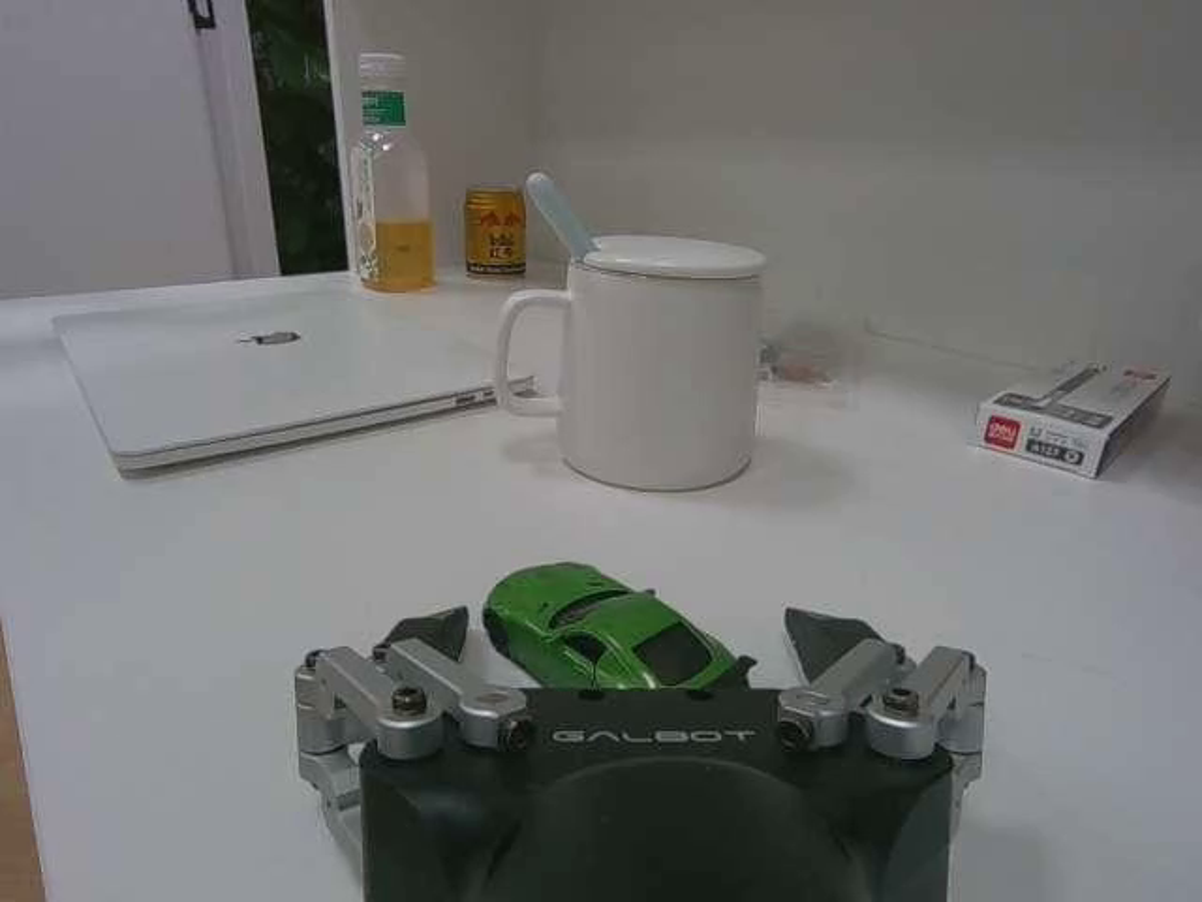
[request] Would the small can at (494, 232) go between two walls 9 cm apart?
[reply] Yes.
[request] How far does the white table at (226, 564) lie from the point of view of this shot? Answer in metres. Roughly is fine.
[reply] About 0.25 m.
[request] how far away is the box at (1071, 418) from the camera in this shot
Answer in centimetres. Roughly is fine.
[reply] About 35 cm.
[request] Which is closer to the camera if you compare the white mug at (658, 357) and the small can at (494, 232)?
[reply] The white mug.
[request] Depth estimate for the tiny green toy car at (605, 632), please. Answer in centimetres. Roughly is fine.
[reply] About 18 cm.
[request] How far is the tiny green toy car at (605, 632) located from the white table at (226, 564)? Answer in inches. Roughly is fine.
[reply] About 6 in.
